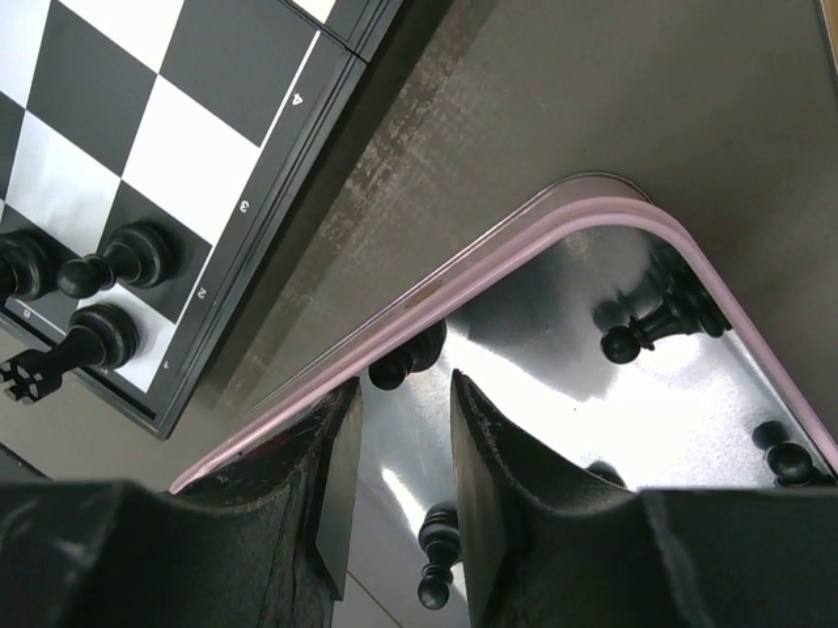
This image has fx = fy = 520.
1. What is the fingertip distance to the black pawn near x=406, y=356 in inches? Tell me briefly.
Approximately 0.4 inches.
